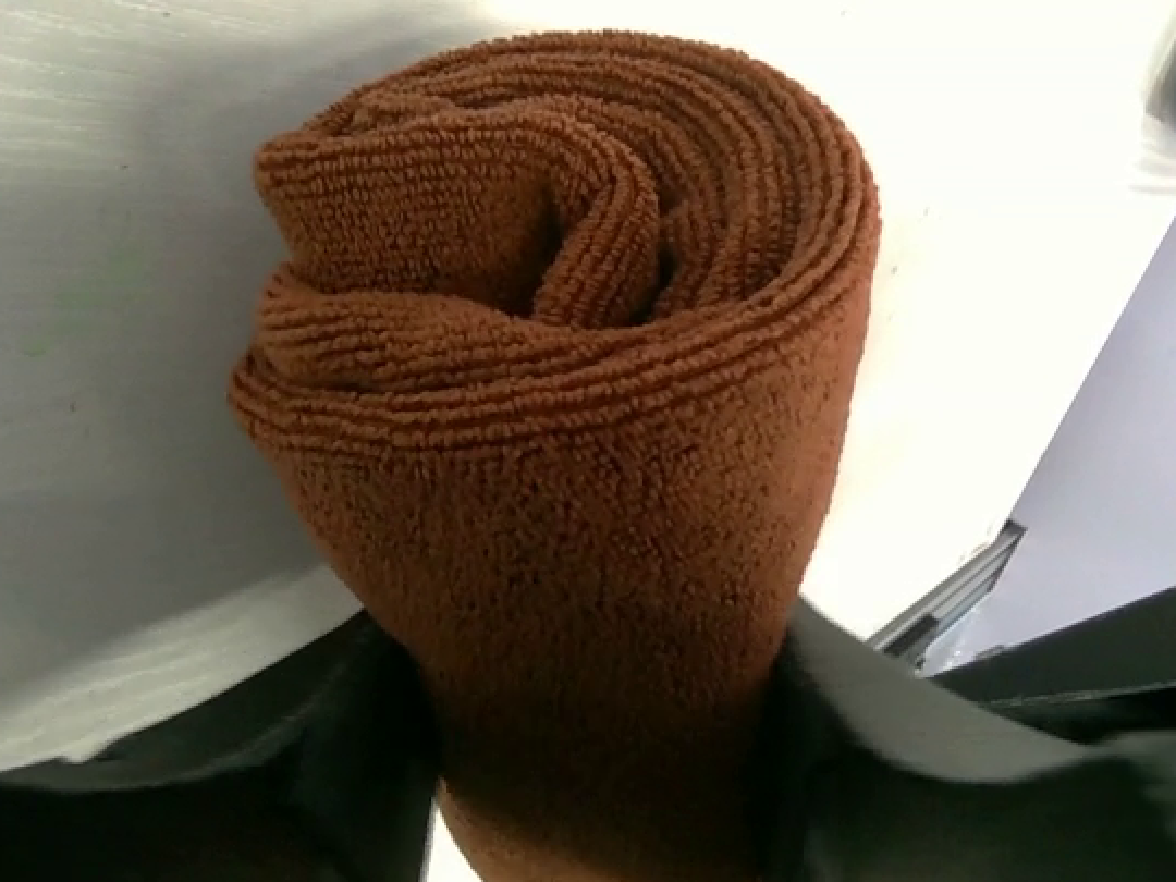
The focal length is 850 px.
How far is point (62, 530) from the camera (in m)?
0.112
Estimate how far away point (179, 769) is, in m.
0.060
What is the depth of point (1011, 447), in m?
0.573
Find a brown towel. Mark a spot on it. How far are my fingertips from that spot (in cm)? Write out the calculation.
Where the fingertips would meet: pixel (596, 557), depth: about 14.8 cm
Brown towel: pixel (545, 377), depth: about 7.3 cm
Ahead = object depth - fingertip depth = 7.3 - 14.8 = -7.5 cm
Right of the fingertips: about 0.0 cm
Down from the fingertips: about -2.8 cm
Straight-line distance = sqrt(ahead^2 + right^2 + down^2) = sqrt((-7.5)^2 + 0.0^2 + (-2.8)^2) = 8.0 cm
